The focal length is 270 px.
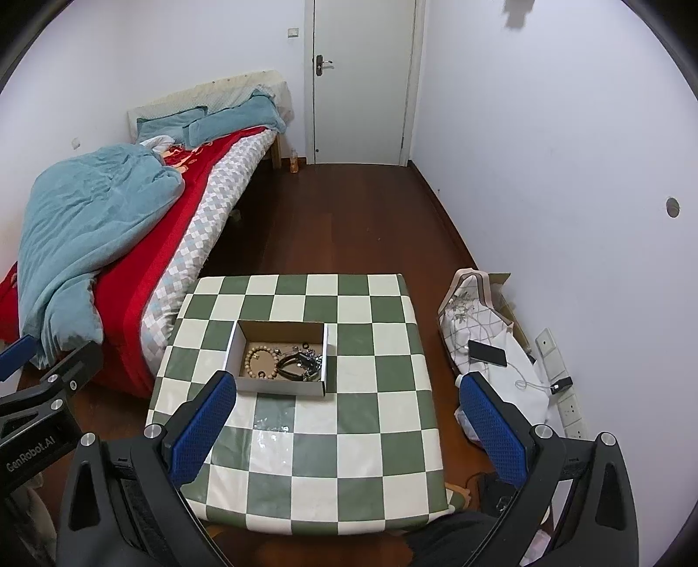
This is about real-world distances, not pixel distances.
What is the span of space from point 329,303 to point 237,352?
0.760ft

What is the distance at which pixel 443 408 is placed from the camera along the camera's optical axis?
864 millimetres

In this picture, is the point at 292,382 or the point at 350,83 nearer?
the point at 292,382

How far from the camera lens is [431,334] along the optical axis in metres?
1.082

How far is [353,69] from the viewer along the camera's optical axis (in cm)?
154.5

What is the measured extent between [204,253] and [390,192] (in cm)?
150.1

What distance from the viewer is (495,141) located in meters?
0.926

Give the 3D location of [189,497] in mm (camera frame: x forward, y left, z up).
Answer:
(305, 271, -348)

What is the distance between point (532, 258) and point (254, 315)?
93.2cm

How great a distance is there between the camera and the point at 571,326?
2.016 feet

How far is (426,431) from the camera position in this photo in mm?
420

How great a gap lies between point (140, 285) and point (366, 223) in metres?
1.295

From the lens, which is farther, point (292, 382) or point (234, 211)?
point (234, 211)

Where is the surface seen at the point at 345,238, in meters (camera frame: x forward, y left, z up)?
(1.474, 0.009, 0.319)

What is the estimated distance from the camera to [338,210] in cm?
167.4

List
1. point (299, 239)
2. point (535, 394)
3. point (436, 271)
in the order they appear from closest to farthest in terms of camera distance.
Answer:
point (535, 394) < point (436, 271) < point (299, 239)

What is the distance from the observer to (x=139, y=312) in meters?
0.510

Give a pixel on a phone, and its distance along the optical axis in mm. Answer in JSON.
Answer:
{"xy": [487, 352], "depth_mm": 787}
